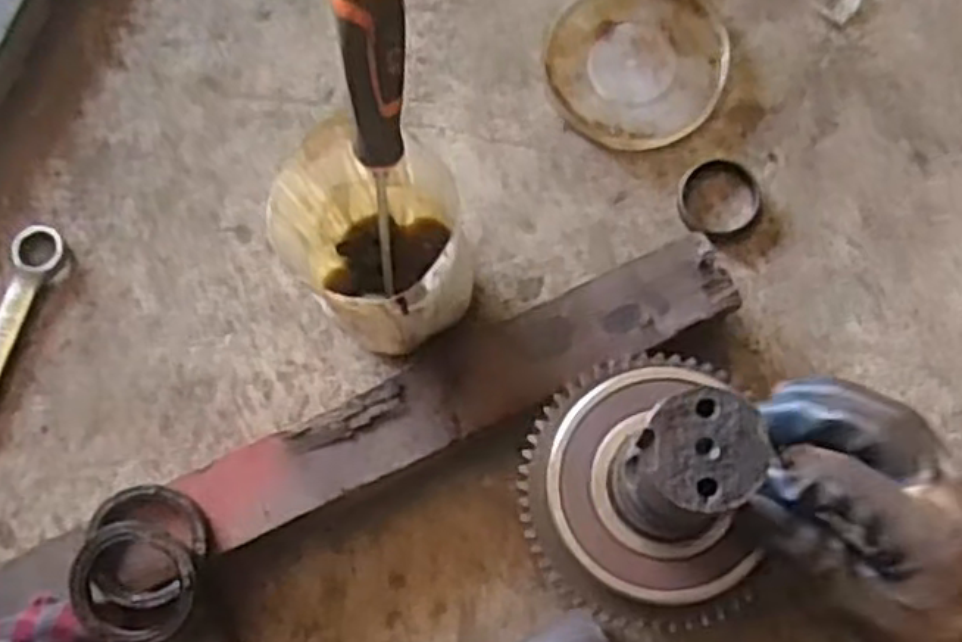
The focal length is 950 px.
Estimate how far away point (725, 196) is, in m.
0.583
